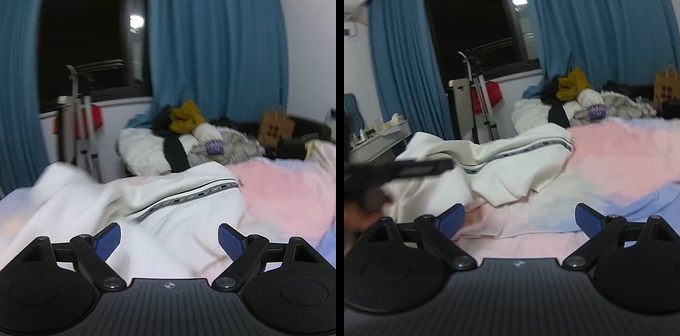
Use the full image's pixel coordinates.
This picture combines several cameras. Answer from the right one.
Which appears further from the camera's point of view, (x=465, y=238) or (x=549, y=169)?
(x=549, y=169)

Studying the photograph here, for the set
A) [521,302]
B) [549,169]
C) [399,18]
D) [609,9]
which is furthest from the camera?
[399,18]

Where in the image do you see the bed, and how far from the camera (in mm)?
(634,160), 398 mm

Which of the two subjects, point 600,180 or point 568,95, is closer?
point 600,180

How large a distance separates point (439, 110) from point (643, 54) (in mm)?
2029

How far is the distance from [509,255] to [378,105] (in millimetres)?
2612

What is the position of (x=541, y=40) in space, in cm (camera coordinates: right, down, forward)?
(21.3, -97.4, 123.4)

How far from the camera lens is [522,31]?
1.491m

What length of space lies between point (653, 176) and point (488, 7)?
2.007 metres

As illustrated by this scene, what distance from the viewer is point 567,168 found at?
44.0cm

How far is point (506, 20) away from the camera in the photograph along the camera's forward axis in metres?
1.463

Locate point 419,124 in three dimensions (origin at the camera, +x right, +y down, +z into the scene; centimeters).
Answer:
(-105.2, -48.4, 197.7)

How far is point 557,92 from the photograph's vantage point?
3.989 feet

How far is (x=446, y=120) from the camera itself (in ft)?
6.168

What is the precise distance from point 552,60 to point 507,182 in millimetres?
1307

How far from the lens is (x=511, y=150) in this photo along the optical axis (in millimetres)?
450

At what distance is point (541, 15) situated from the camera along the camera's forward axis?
114.8 centimetres

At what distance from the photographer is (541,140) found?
44.4cm
